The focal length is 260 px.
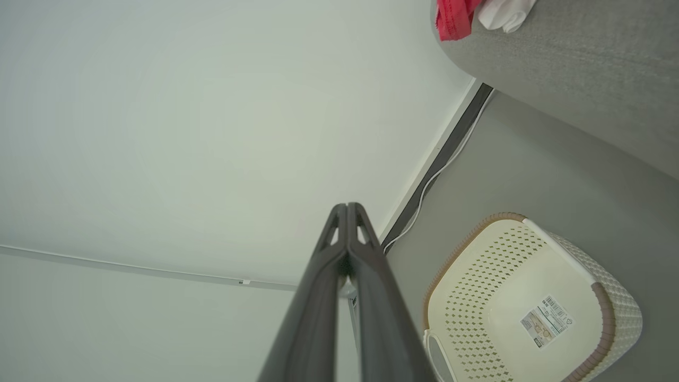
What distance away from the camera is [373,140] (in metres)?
0.67

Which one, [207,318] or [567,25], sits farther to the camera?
[207,318]

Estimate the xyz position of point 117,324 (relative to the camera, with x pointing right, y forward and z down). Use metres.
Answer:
(-0.564, 0.640, 0.342)

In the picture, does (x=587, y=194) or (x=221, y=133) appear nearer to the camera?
(x=587, y=194)

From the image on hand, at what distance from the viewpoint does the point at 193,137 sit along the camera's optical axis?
1.993ft

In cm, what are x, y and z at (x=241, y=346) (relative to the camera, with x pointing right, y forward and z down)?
(-26.9, 70.4, 42.8)

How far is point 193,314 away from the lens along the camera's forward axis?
28.53 inches

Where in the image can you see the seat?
(573, 69)

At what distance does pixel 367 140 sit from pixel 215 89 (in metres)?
0.36

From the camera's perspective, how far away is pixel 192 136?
0.60 meters

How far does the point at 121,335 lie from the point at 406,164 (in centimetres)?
85.0

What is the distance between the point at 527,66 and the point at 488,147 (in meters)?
0.38

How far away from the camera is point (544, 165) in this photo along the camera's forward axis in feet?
1.48

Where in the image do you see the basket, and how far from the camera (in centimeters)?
(525, 302), 42.8 centimeters

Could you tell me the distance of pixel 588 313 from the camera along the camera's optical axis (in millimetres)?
345

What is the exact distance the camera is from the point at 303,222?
0.81 metres

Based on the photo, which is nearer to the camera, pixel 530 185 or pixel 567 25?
pixel 567 25

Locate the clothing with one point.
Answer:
(455, 15)

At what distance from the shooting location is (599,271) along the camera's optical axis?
1.040 ft

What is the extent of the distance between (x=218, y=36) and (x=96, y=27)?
0.22 metres
